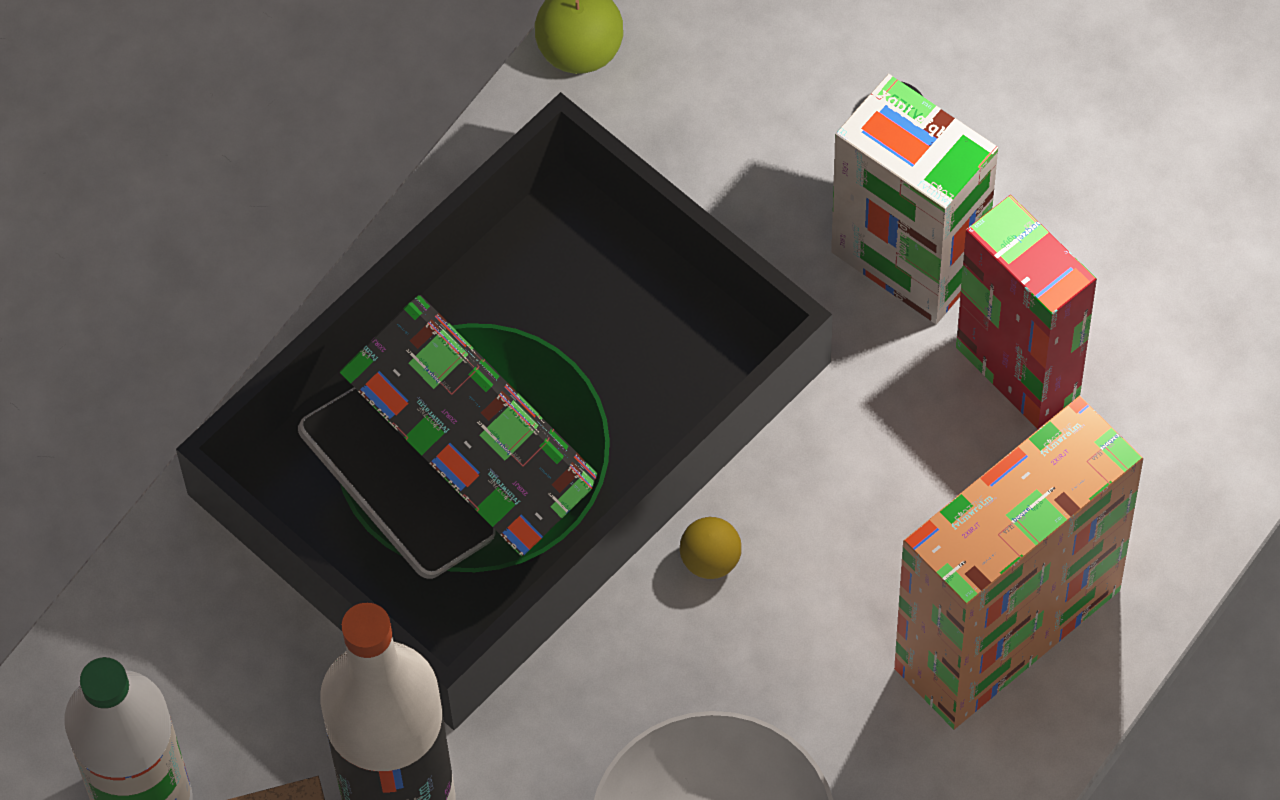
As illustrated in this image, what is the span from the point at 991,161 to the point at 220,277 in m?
1.33

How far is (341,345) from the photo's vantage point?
327.8cm

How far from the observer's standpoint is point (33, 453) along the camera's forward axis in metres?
4.28

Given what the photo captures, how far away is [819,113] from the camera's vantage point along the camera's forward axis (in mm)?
3389

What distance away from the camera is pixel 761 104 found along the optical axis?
339.4cm

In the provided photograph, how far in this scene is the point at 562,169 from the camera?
337.1 cm

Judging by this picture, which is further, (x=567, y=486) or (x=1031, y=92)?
(x=1031, y=92)

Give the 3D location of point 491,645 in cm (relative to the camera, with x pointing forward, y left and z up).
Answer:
(313.3, 9.9, -16.4)

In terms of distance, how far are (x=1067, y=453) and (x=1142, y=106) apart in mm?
443

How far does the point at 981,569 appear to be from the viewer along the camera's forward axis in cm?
299.5

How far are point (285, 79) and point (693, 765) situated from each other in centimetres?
145.4

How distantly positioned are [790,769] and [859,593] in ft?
0.50

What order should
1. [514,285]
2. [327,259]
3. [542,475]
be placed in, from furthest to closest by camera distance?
[327,259] → [514,285] → [542,475]

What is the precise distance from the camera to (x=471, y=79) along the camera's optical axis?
14.580 ft

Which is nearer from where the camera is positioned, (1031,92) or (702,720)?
(702,720)

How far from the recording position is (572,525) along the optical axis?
3.19 m

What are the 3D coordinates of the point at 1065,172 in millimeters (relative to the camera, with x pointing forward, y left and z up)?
(3364, -305, 163)

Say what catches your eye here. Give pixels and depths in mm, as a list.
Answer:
- ball [710, 547]: 3197 mm
- phone [395, 485]: 3193 mm
